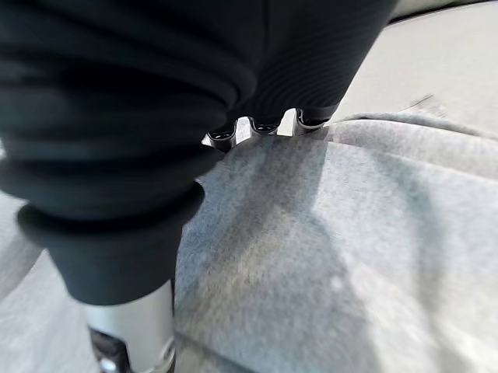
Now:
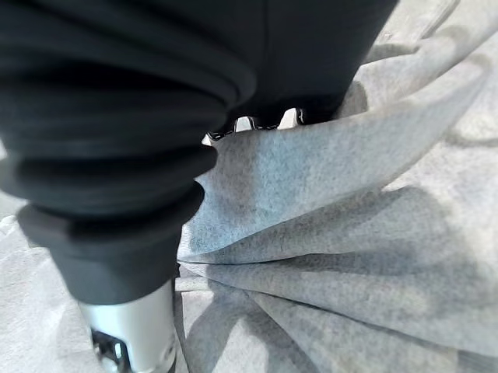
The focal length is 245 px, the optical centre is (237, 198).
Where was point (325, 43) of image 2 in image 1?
on the gripper
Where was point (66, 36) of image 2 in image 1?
on the gripper
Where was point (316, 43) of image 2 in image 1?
on the gripper
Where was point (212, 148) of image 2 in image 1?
on the gripper
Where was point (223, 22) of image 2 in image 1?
on the gripper
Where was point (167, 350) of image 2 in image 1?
on the gripper
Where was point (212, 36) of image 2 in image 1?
on the gripper
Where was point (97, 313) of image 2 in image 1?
on the gripper
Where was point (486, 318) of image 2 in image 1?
out of view
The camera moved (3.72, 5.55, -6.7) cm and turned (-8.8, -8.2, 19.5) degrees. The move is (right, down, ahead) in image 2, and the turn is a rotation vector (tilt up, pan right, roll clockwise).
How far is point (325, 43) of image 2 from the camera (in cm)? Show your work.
Match in image 1: it moves with the camera, so can't triangulate
Depth by eye ≈ 6.5 cm
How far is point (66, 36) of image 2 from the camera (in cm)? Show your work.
Match in image 1: it moves with the camera, so can't triangulate
Depth by eye ≈ 3.8 cm
